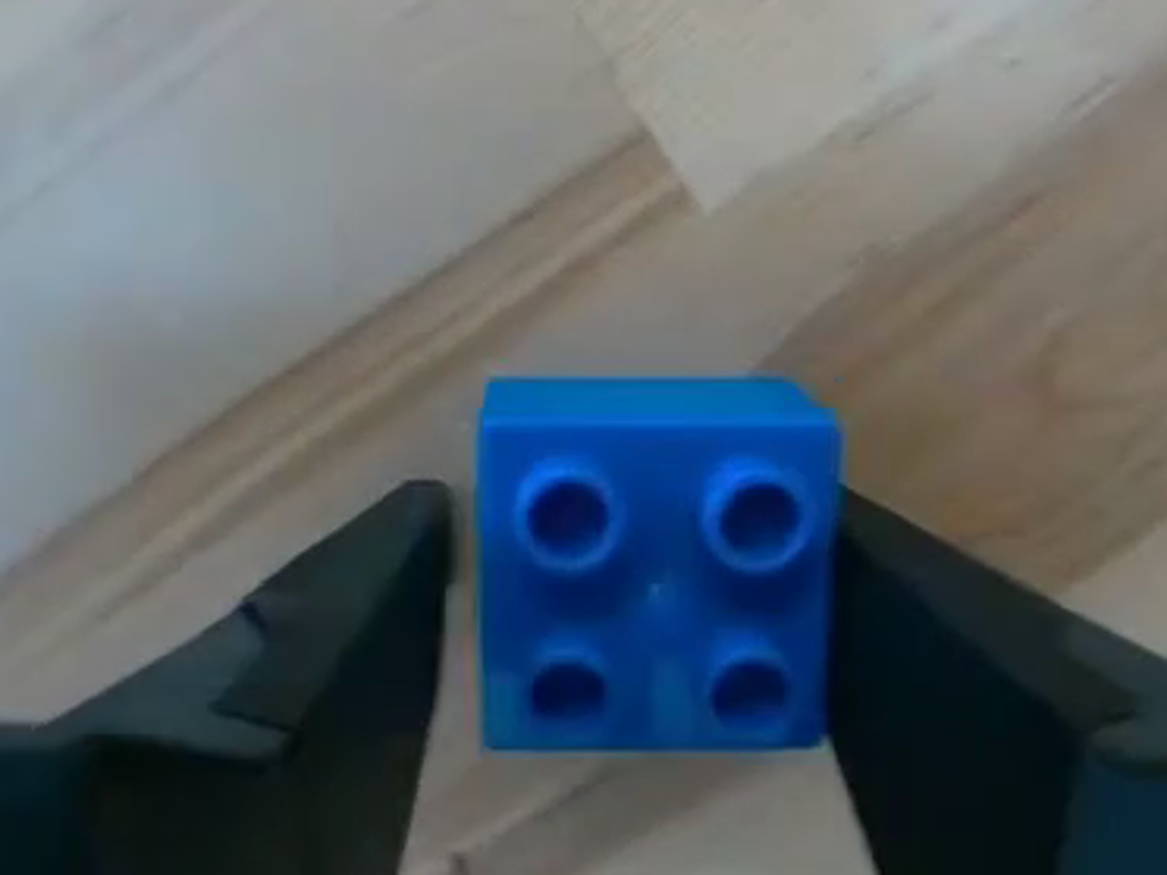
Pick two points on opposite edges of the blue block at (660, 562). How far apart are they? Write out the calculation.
Physical size ≈ 3.1 cm
Opposite edges: (481, 562), (829, 562)
Apparent size = 829 − 481 = 348 px
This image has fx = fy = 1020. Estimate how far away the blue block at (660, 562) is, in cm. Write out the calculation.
Depth = focal length × physical size ÷ apparent size = 1020 × 3.1 ÷ 348 = 9.1 cm
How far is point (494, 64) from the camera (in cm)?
9.8
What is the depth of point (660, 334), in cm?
10.3
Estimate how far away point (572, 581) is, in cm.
9.0
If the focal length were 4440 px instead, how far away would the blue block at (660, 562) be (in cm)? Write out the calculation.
Depth = focal length × physical size ÷ apparent size = 4440 × 3.1 ÷ 348 = 39.6 cm
